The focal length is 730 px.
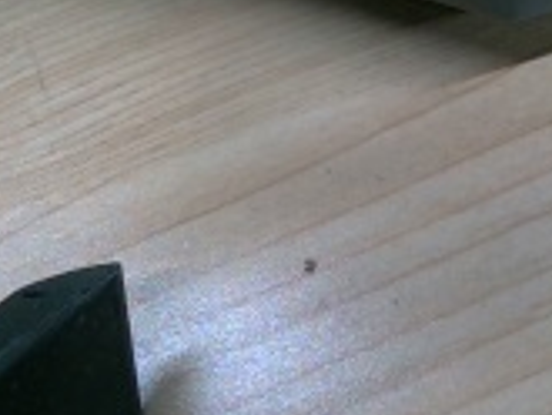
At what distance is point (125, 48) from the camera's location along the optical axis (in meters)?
0.178

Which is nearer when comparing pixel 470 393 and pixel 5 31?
pixel 470 393

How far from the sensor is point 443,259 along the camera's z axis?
0.459ft

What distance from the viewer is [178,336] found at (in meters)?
0.138

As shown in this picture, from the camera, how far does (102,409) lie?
0.091 meters

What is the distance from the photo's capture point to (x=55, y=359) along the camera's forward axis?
0.082 m

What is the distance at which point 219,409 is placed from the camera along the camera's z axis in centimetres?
13.0

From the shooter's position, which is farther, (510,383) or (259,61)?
(259,61)

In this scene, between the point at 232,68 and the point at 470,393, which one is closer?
the point at 470,393

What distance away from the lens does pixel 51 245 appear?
0.153 metres

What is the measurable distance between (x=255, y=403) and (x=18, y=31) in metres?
0.109

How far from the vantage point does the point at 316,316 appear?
0.136 meters

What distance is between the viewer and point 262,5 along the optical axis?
18.2 cm

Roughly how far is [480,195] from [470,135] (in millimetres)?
16

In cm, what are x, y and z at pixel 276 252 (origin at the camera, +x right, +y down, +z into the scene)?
(0.1, 0.9, 14.4)

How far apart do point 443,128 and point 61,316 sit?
0.098 meters

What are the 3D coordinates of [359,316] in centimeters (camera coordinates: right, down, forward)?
(1.6, 2.0, 13.5)

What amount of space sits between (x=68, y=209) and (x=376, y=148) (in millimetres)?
64

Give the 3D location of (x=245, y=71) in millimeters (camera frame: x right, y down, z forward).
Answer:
(-6, -31, 171)

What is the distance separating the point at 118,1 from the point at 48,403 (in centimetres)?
12.7
